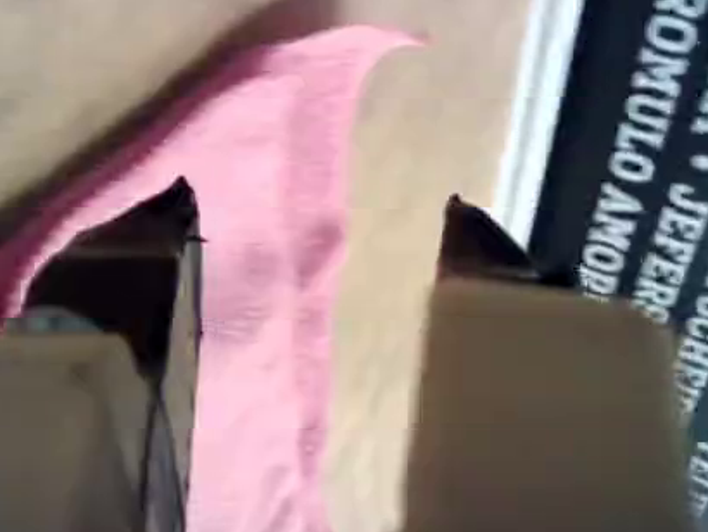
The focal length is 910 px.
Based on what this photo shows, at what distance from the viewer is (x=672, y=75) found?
56.3 centimetres

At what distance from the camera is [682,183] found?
61.1 centimetres

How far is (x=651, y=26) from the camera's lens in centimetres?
54.5

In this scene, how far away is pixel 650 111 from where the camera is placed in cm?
58.5

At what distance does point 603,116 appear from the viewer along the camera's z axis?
60.0 centimetres

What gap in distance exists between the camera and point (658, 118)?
58.6cm

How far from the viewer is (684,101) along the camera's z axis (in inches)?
22.51

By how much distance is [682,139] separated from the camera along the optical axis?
590 millimetres

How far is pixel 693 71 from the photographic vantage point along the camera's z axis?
557 mm
